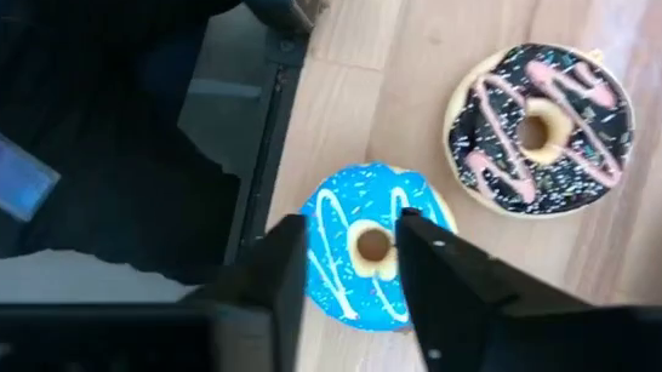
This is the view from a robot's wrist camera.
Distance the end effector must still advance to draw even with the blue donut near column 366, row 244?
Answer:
Still 72 mm.
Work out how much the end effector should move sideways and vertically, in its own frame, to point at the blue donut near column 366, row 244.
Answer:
To center the blue donut near column 366, row 244 on the tool axis, the gripper moves 16 mm right and 54 mm down.
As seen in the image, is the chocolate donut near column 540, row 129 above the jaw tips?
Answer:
Yes.
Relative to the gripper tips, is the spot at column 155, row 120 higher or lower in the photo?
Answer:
The spot at column 155, row 120 is higher in the photo.
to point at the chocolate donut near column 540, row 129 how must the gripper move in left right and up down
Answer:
The offset is 99 mm right and 1 mm up.
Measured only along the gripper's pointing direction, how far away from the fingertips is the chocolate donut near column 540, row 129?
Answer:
Approximately 86 mm.
